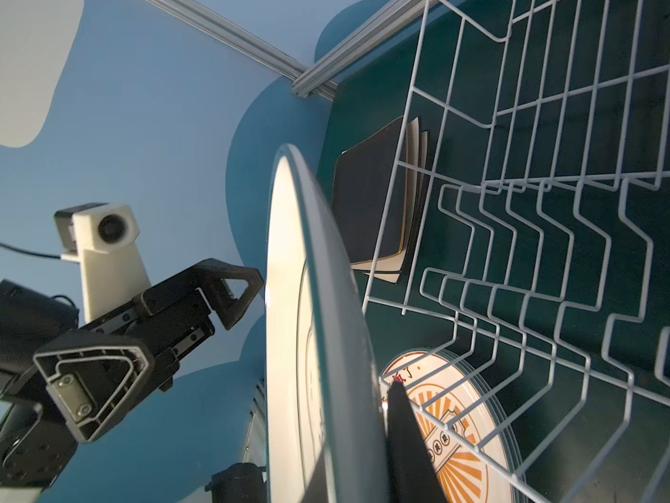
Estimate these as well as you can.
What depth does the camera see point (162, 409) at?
~76.1 centimeters
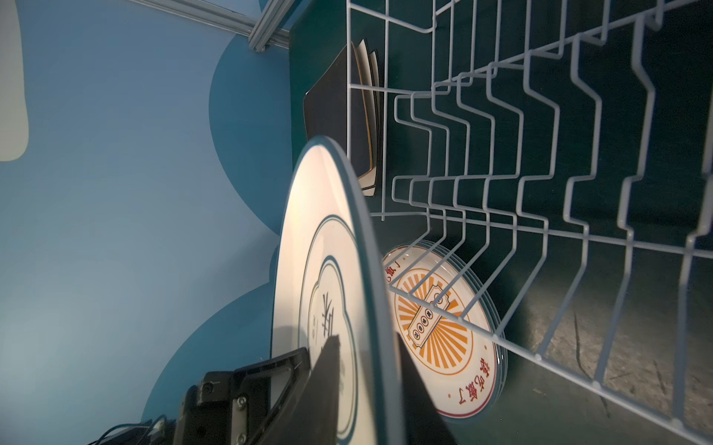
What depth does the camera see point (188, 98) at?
~62.8 centimeters
